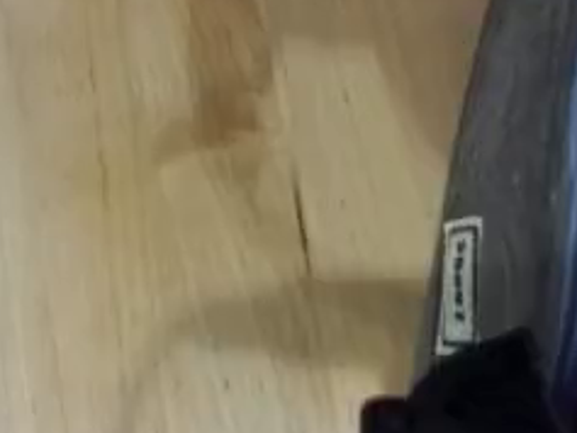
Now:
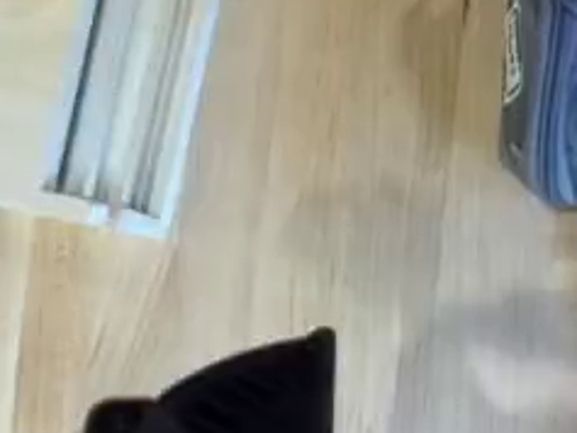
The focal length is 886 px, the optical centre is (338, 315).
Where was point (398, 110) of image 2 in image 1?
[250, 406]
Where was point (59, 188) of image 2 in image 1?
out of view
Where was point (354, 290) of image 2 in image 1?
out of view
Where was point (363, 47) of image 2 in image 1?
[176, 326]
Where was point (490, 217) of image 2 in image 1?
out of view
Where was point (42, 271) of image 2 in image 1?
out of view
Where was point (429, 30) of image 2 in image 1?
[263, 285]
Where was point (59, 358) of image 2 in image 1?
out of view
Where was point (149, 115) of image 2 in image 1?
out of view
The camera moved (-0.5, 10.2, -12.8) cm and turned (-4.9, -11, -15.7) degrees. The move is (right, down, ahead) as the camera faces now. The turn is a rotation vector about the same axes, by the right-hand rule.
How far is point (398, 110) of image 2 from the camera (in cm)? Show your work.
Match in image 1: (250, 406)
Lens distortion: small
Corrected for the turn = (250, 406) rotated by (4.9, 11, 15.7) degrees = (408, 327)
Parallax in y = 327 - 110 = 217 px
Pixels from centre = 327 - 315 = 12 px
Depth = (focal length * move down - pixels from centre * move ahead) / parallax = (886 * 10.2 - 12 * (-12.8)) / 217 = (9037.2 - (-153.6)) / 217 = 9190.8 / 217 = 42.4 cm
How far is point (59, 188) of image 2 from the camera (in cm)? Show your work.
Match in image 1: out of view, so can't triangulate
Depth: about 43.1 cm
